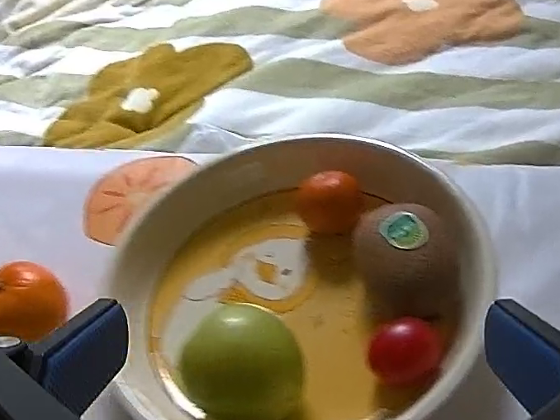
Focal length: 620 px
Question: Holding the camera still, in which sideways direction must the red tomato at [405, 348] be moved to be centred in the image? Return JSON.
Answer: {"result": "left"}

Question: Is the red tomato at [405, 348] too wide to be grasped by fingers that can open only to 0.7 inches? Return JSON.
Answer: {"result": true}

